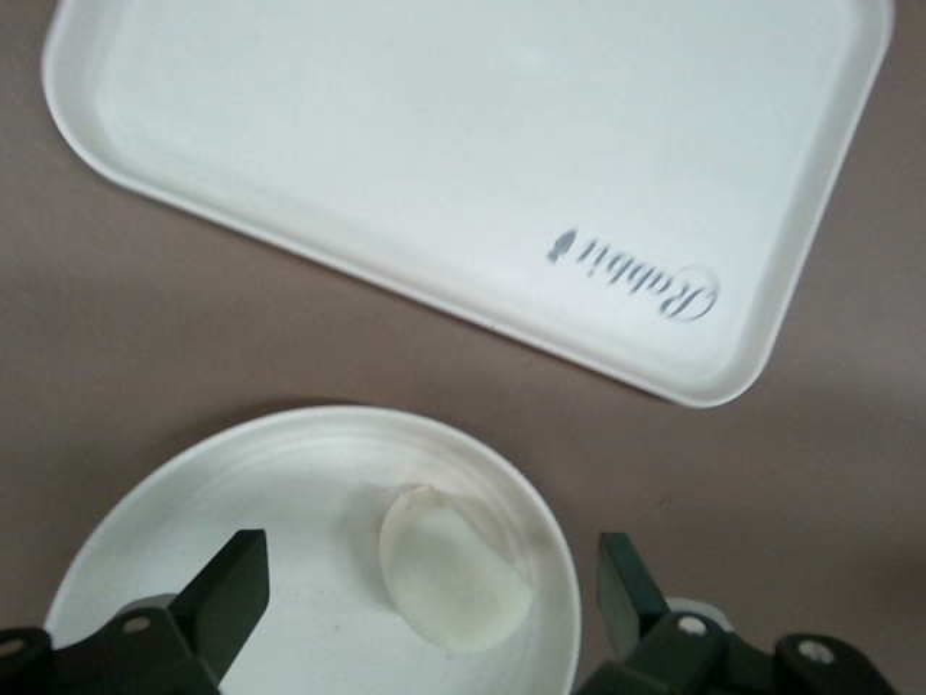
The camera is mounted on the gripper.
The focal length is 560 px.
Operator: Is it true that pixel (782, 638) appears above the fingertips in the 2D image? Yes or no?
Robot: No
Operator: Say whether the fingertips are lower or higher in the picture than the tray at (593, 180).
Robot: Lower
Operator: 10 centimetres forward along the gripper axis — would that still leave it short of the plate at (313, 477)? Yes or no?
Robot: No
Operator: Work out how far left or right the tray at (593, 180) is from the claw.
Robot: 6.6 centimetres right
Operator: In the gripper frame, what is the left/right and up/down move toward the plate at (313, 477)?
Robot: 4.9 centimetres left, 1.1 centimetres up
